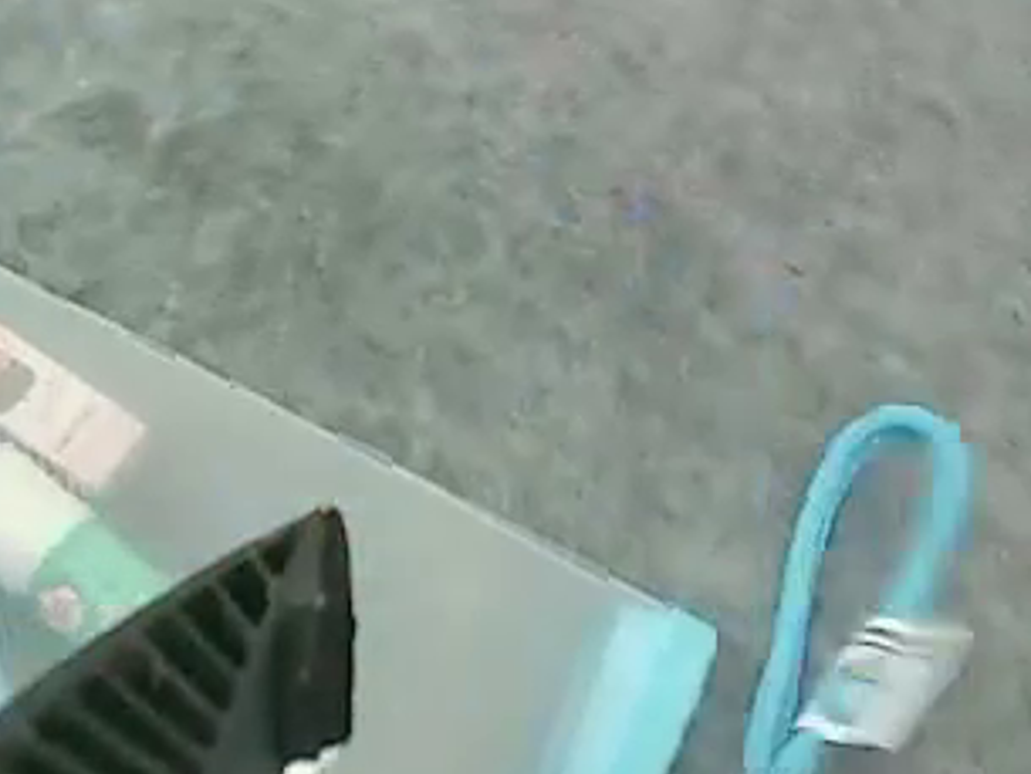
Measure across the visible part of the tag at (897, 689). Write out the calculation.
Actual span ≈ 2.0 cm
Opposite edges: (843, 653), (927, 709)
Span in the image = √((927 - 843)² + (709 - 653)²) = 101 px
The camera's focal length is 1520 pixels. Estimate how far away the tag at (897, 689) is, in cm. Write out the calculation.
Depth = focal length × actual span / span in the image = 1520 × 2.0 / 101 = 30.1 cm
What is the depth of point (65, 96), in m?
0.33
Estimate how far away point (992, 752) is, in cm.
29.9
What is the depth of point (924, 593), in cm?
31.5
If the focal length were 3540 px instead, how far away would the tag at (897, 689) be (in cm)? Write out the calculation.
Depth = focal length × actual span / span in the image = 3540 × 2.0 / 101 = 70.1 cm
